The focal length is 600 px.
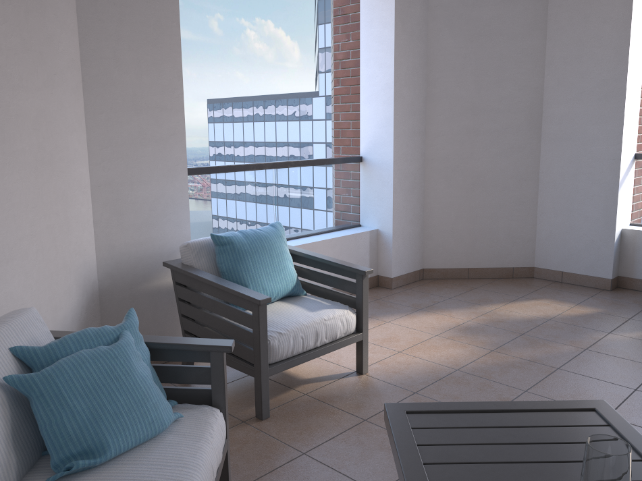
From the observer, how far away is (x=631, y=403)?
296 centimetres

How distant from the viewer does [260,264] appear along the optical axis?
3177 millimetres

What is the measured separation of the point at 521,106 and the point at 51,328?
4095 mm

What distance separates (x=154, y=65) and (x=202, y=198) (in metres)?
1.01

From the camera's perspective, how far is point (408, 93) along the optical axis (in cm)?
487

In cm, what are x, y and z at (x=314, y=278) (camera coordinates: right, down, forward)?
(-4, 22, 352)

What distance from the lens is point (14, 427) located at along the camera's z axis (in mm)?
1657

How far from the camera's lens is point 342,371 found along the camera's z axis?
11.0 feet

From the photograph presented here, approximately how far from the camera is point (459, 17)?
4941mm

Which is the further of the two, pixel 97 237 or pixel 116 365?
pixel 97 237

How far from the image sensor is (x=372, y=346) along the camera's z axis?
3.74 metres

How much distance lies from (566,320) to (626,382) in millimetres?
1035

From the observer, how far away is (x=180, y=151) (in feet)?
11.2

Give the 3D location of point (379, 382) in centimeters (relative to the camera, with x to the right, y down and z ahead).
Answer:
(31, 76, 321)

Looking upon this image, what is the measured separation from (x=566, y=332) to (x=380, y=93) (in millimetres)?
2290

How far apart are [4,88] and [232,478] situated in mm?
1714

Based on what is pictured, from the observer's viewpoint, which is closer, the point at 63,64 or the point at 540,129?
the point at 63,64

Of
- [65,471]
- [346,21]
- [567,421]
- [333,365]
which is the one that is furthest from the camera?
[346,21]

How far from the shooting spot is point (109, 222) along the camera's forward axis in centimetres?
314

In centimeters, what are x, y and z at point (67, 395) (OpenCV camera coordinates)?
(-73, 44, 170)

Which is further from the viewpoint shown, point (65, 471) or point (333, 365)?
point (333, 365)

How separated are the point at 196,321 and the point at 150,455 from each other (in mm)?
1449

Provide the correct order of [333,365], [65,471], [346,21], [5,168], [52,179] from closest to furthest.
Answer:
1. [65,471]
2. [5,168]
3. [52,179]
4. [333,365]
5. [346,21]
